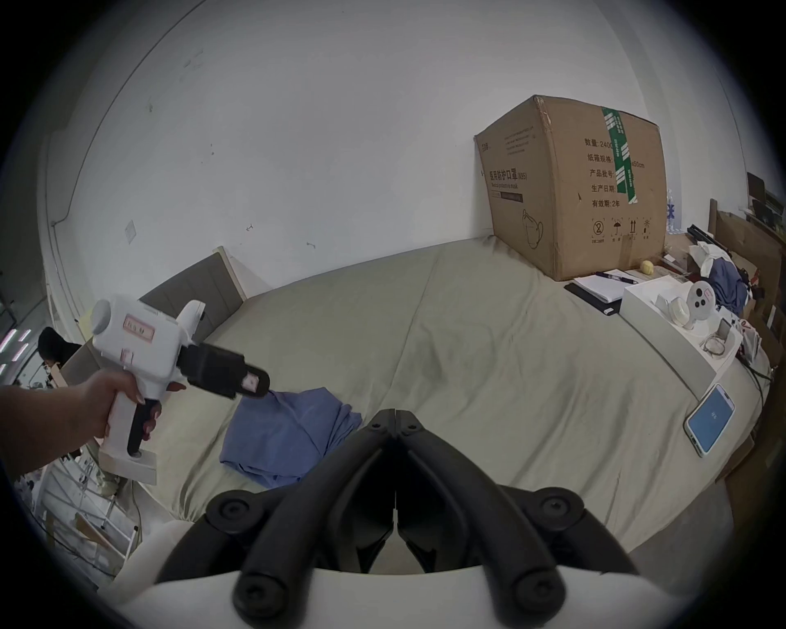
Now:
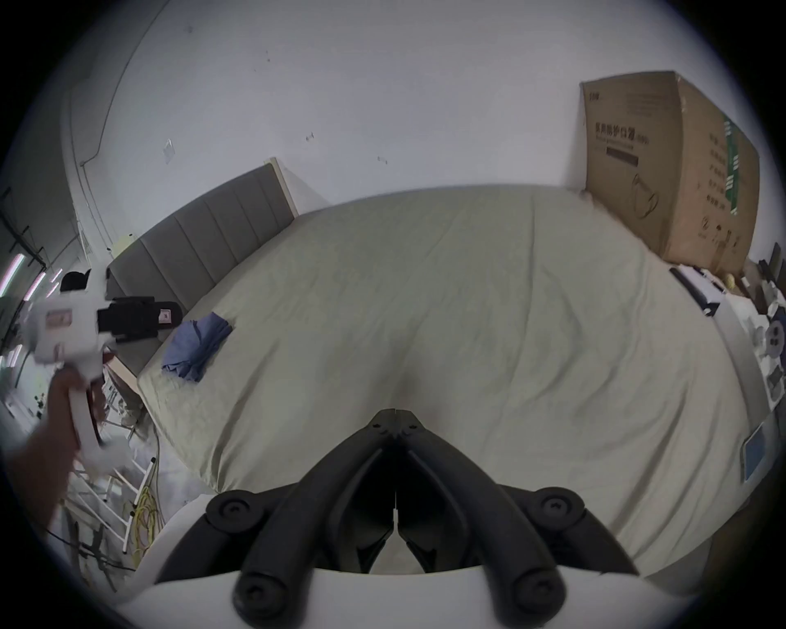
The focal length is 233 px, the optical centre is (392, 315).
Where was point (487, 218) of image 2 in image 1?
[390, 287]
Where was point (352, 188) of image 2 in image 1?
[289, 272]
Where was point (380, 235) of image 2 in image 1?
[304, 316]
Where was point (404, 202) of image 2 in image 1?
[329, 281]
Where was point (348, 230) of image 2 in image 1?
[282, 313]
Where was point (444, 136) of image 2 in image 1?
[359, 215]
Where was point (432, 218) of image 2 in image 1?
[346, 296]
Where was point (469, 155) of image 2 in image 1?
[383, 229]
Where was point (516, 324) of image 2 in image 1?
[386, 376]
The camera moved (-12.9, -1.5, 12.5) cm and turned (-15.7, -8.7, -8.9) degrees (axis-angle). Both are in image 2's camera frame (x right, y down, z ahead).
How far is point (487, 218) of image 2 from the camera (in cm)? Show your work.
Same point in image 1: (390, 287)
Lens distortion: too large to triangulate
Depth ≈ 57.5 cm
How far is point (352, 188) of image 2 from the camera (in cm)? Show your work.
Same point in image 1: (289, 272)
Lens distortion: too large to triangulate
Depth ≈ 106.2 cm
